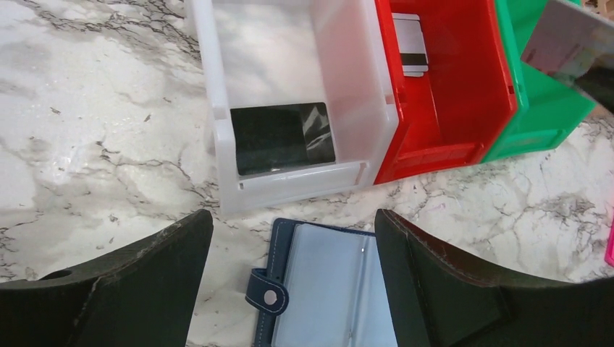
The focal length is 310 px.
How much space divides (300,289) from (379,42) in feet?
0.628

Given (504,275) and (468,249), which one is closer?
(504,275)

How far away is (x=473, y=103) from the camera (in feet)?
0.913

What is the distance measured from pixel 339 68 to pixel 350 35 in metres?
0.028

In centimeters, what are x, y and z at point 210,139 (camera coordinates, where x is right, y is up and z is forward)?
(-7.7, 2.9, 24.1)

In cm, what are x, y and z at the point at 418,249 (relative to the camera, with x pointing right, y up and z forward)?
(3.3, -2.2, 9.5)

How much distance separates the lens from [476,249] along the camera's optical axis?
0.327m

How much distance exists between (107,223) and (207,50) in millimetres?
136

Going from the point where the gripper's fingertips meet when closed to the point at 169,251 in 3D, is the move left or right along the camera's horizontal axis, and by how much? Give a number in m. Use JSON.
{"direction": "left", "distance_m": 0.038}

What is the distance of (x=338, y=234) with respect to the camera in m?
0.263

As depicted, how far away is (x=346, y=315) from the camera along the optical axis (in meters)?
0.259

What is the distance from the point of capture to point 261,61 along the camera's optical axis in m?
0.261

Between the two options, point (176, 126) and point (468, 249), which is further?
point (468, 249)

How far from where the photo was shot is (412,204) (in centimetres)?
30.3

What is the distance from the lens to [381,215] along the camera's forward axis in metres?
0.140

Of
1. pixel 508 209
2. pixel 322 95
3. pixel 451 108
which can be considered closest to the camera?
pixel 322 95

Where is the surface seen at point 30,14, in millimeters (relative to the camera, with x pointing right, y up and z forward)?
(-186, 108, 207)

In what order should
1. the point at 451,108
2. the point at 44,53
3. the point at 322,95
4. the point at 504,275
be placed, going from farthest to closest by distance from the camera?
the point at 451,108 → the point at 322,95 → the point at 44,53 → the point at 504,275

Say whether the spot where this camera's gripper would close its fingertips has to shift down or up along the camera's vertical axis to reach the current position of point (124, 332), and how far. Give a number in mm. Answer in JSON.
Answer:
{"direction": "down", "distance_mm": 20}

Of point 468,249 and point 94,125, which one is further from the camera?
point 468,249

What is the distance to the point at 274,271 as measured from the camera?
0.243 metres

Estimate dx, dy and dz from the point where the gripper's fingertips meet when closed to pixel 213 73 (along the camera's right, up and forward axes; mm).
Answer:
(-45, 75, 21)

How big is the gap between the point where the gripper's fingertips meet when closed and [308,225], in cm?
10.5

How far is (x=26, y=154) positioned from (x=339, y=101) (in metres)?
0.220

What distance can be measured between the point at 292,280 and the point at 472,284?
7.67 inches

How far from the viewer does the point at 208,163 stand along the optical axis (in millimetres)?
239

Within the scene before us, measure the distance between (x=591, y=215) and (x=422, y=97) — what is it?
0.298 m
